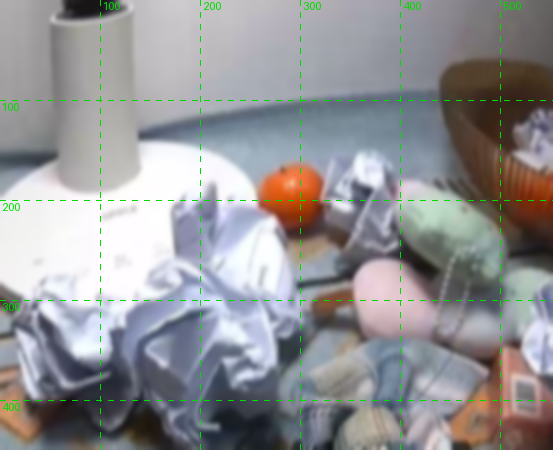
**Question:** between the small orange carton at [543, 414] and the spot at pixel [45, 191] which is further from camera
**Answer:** In this photo, of the small orange carton at [543, 414] and the spot at pixel [45, 191], the more distant one is the spot at pixel [45, 191].

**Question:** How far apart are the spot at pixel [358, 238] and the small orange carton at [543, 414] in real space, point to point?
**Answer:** The segment joining the spot at pixel [358, 238] and the small orange carton at [543, 414] has a length of 11.9 cm.

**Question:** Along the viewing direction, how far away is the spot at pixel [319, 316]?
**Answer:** The camera depth at the spot at pixel [319, 316] is 24.4 cm.

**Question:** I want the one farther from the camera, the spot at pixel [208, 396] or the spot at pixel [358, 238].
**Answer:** Of the spot at pixel [208, 396] and the spot at pixel [358, 238], the more remote from the camera is the spot at pixel [358, 238].

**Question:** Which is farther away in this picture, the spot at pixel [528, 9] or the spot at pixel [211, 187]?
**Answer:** Between the spot at pixel [528, 9] and the spot at pixel [211, 187], the greater distance from the camera belongs to the spot at pixel [528, 9].

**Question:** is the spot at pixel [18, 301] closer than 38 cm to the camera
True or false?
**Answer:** true

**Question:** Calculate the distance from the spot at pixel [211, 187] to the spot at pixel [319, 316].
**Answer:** The spot at pixel [211, 187] and the spot at pixel [319, 316] sit about 7.8 cm from each other.

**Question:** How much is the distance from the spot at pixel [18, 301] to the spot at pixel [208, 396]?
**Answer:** The straight-line distance between the spot at pixel [18, 301] and the spot at pixel [208, 396] is 12.0 cm.

